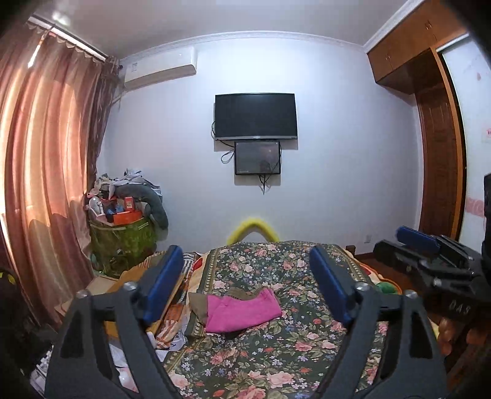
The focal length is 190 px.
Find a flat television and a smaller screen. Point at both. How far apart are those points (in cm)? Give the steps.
Flat television: pixel (255, 116), depth: about 156.9 cm
Smaller screen: pixel (258, 157), depth: about 160.7 cm
Gap in the image plane: about 37.9 cm
Depth gap = 160.7 - 156.9 = 3.8 cm
Straight-line distance = sqrt(gap in the image plane^2 + depth gap^2) = sqrt(37.9^2 + 3.8^2) = 38.1 cm
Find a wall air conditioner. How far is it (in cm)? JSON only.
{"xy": [160, 69], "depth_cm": 143.5}
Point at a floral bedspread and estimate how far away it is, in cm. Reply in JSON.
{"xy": [276, 344], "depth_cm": 37.9}
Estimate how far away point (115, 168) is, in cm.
172.7
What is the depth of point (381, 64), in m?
1.257
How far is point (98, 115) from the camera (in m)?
1.421
